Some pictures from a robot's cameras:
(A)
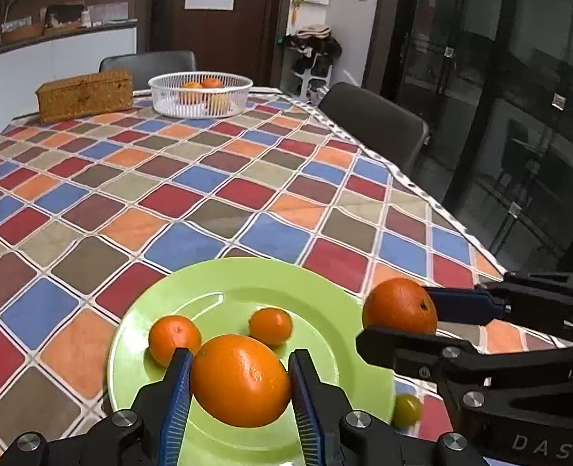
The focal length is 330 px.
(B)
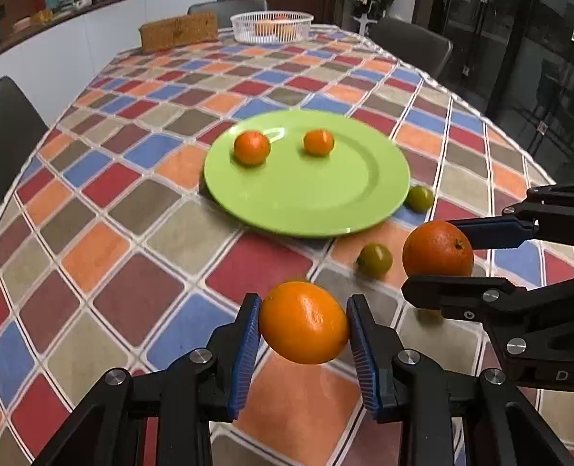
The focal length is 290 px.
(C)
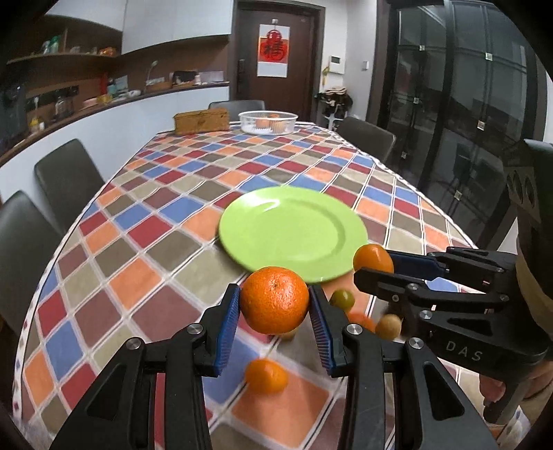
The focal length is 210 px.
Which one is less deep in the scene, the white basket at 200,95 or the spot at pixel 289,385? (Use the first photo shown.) The spot at pixel 289,385
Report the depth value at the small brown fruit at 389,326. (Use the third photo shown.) 181 mm
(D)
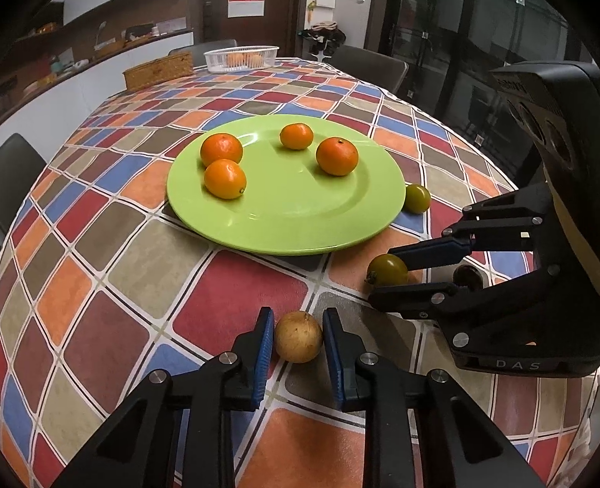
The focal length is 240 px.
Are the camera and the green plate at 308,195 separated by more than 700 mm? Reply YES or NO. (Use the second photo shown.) NO
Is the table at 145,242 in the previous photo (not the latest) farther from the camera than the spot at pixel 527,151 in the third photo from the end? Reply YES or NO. NO
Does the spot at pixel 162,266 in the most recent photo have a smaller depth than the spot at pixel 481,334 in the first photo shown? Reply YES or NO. YES
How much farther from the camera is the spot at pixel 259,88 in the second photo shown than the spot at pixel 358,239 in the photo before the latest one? 188 mm
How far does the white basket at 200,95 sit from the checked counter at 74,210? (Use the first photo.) 441 mm
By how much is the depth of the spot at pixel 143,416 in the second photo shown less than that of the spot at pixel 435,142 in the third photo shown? 986 mm
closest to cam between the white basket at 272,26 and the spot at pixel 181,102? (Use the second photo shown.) The spot at pixel 181,102
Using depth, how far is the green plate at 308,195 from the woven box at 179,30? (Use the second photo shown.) 814 mm
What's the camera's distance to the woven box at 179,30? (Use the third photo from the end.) 712 mm
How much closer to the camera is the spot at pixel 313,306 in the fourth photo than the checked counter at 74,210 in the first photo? 226 mm
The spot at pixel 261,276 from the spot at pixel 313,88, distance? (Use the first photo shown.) 2015 mm
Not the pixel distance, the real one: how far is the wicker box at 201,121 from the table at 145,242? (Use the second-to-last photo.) 737 mm
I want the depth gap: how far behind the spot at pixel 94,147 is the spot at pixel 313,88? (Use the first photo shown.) 1503 mm
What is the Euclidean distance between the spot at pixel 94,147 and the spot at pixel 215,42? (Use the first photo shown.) 1883 mm
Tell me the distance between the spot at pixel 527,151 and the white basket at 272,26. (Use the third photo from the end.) 1287 mm
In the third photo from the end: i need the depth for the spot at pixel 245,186 285 mm
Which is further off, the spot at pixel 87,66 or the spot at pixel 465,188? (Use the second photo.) The spot at pixel 87,66
